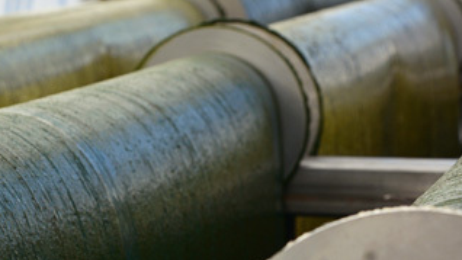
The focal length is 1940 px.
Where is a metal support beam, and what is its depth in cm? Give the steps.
Position in the image: (359, 183)
Opposite edges: (285, 193), (452, 164)
Apparent size = sqrt((452 - 285)**2 + (193 - 164)**2) = 169 px
Physical size ~ 25.0 cm
Depth = focal length * physical size / apparent size = 1940 * 25.0 / 169 = 287.0 cm
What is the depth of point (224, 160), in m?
2.596
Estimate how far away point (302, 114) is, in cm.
285.6
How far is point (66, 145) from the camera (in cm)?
229.9
